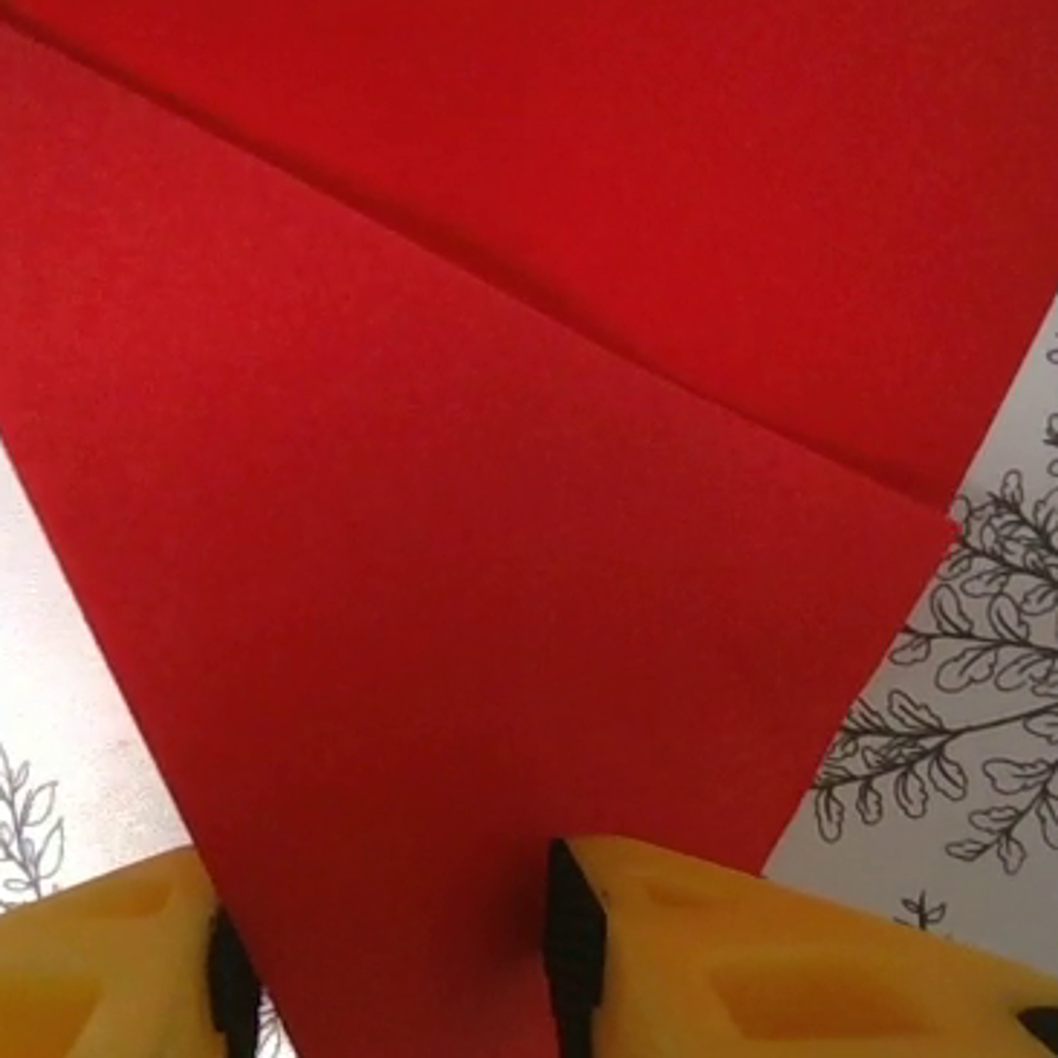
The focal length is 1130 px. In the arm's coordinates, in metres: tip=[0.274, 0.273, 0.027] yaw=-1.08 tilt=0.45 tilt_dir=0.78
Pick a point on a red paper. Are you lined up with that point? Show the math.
Red paper: pixel (446, 594)
Where the gripper would land: (414, 870)
Offset right in the picture ≈ 0.003 m
Offset up in the picture ≈ 0.025 m
Picture right, in the arm's axes = (cos(yaw), sin(yaw)) = (cos(-1.08), sin(-1.08)) = (0.471, -0.882)
Picture up, in the arm's axes = (-sin(yaw), cos(yaw)) = (0.882, 0.471)
Move = offset right · picture right + offset up · picture up = 0.003 · (0.471, -0.882) + 0.025 · (0.882, 0.471) = (0.023, 0.009) m
New position = tip + move = (0.274, 0.273) + (0.023, 0.009) = (0.297, 0.282) m
Length of the move = √(0.023² + 0.009²) = 0.025 m
Lined up (within 0.02 m)? 0.025 ≥ 0.02, so no
